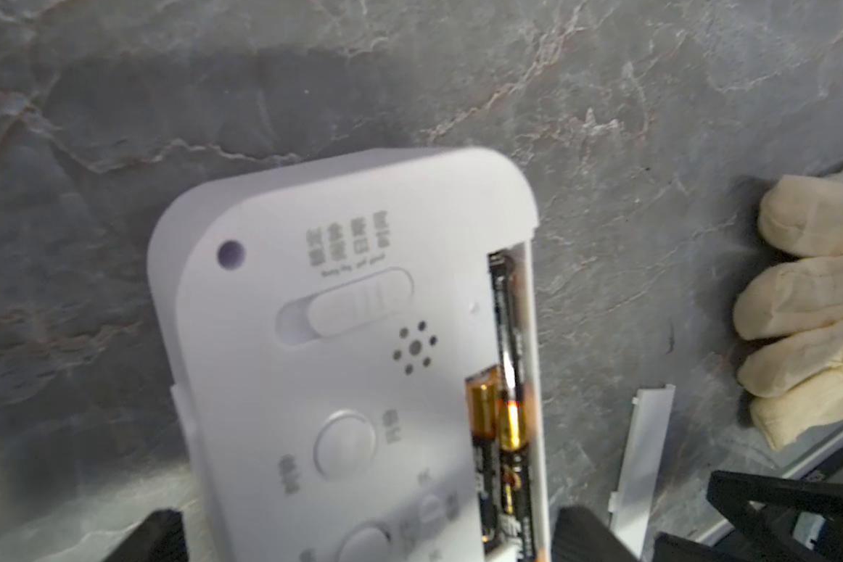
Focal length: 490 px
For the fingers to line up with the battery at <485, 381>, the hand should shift 2.7 cm right.
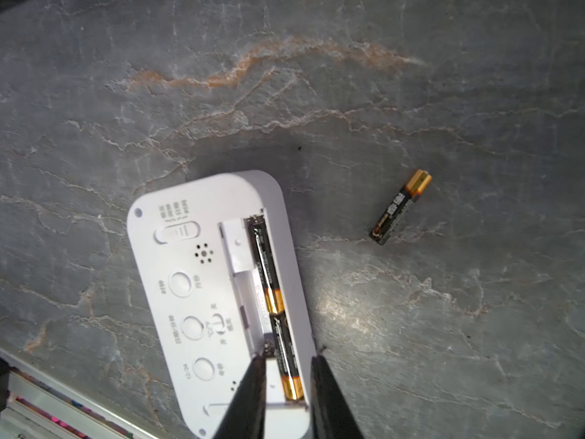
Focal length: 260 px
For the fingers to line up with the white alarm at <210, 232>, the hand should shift 3.7 cm left.
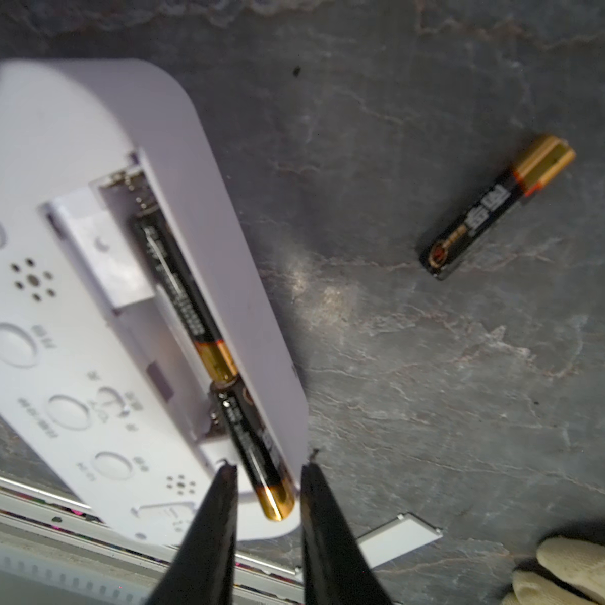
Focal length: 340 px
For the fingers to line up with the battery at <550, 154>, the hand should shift 7.2 cm right.
